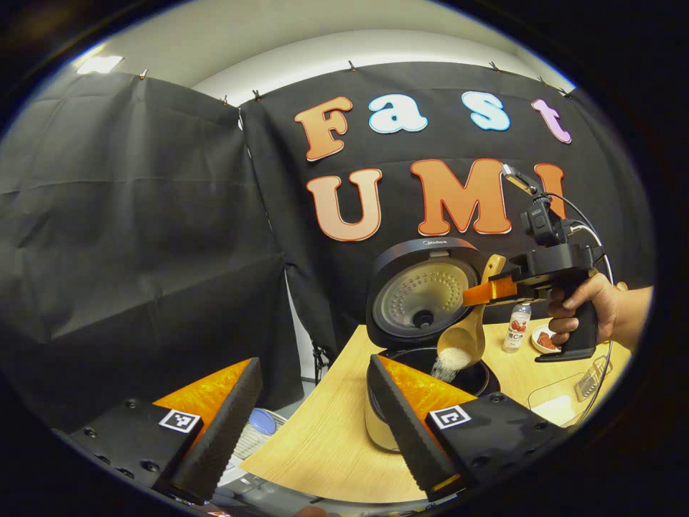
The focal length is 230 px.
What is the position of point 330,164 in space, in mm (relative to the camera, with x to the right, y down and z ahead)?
(-49, -466, 933)

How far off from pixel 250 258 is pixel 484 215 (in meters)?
0.955

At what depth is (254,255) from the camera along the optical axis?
3.069 ft

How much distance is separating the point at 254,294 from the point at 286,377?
0.649m

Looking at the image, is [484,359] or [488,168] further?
[488,168]

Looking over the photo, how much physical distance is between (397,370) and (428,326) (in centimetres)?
35.8

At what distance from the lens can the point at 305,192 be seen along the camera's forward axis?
3.370ft

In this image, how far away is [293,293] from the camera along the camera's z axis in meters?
1.192

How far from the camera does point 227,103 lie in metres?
0.865

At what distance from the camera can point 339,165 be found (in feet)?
3.007

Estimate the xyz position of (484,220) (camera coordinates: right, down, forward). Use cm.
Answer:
(52.5, -15.6, 73.2)

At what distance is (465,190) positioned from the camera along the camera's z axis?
2.414 feet

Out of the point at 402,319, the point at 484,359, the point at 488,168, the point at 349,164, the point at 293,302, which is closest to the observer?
the point at 402,319

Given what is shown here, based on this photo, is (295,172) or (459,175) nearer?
(459,175)

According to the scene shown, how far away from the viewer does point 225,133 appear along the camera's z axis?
860 mm

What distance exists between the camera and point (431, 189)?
2.590 feet

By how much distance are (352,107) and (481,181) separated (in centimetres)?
64.3

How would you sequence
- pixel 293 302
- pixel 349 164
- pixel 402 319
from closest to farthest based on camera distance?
pixel 402 319, pixel 349 164, pixel 293 302

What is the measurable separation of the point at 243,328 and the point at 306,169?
84.0cm

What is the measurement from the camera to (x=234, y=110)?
0.923 meters

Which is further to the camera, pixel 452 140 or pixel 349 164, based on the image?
pixel 349 164

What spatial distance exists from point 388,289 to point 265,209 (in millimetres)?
898

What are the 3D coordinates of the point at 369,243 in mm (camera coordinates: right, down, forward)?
(105, -73, 957)
